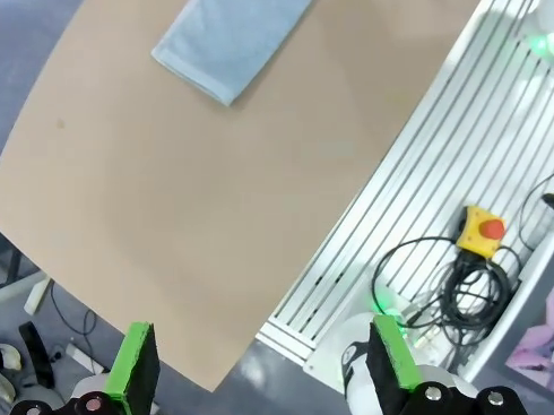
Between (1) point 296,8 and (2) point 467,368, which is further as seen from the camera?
(2) point 467,368

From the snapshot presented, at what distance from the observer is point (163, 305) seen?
2.221 ft

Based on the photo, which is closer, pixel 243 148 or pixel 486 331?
pixel 243 148

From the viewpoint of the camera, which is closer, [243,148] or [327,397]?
[243,148]

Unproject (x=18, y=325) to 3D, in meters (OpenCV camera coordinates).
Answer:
(-1.267, 0.571, 1.681)

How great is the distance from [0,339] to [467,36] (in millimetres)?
2305

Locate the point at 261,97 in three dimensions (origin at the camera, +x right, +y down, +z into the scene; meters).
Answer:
(-0.023, -0.172, 0.628)

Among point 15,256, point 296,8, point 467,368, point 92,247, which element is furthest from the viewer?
point 15,256

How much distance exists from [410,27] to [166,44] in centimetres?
39.9

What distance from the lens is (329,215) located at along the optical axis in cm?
63.8

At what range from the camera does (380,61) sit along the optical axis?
60.7 centimetres

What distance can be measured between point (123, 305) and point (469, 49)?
0.823m

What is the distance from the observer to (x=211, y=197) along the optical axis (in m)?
0.650

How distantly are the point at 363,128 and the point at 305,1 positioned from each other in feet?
0.740

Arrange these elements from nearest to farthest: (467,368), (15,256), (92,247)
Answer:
1. (92,247)
2. (467,368)
3. (15,256)

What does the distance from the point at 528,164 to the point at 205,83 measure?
649 millimetres

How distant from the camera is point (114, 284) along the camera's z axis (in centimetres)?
68.1

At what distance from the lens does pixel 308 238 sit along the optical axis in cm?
64.4

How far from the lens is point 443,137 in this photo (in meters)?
0.743

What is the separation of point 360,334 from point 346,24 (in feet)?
1.833

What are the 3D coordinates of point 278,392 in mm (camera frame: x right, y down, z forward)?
(11, 792, 1638)

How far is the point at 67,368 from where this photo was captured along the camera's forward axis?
5.491 ft

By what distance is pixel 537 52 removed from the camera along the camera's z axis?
69.5 centimetres
